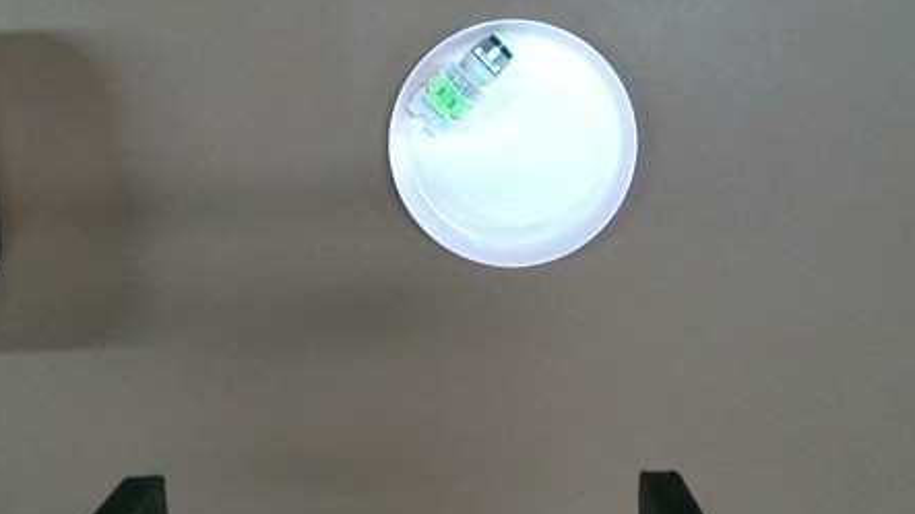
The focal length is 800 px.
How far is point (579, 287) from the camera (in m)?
0.625
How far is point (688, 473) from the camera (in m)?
0.640
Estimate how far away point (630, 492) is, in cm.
64.5
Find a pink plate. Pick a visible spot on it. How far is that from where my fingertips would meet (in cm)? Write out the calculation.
Where the fingertips would meet: at (404, 488), depth ≈ 16.4 cm
Pink plate: at (546, 184), depth ≈ 61.2 cm
Forward = object depth − fingertip depth = 61.2 − 16.4 = 44.8 cm
Right of the fingertips ≈ 7.9 cm
Down from the fingertips ≈ -6.9 cm
Total distance = √(forward² + right² + down²) = √(44.8² + 7.9² + (-6.9)²) = 46.0 cm
